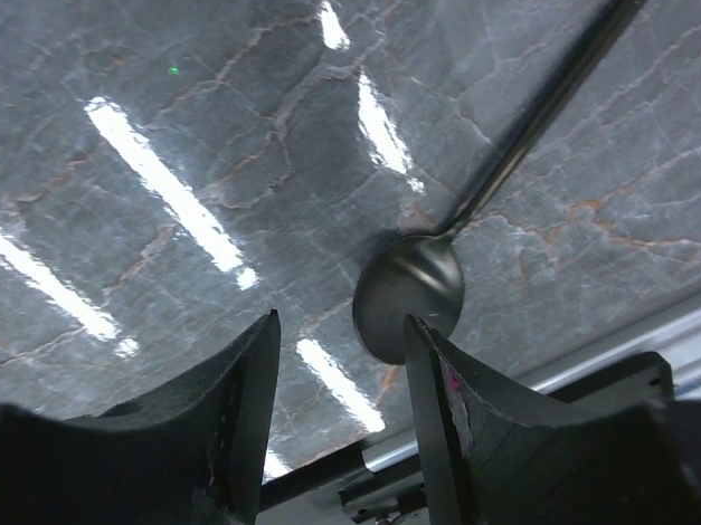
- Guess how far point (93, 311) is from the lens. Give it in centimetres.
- 16.9 cm.
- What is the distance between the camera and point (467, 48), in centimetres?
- 14.0 cm.
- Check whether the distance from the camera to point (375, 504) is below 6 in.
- Nope.
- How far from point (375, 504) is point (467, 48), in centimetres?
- 24.9 cm.
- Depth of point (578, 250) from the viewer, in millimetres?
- 191 mm.
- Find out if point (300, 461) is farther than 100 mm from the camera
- Yep.
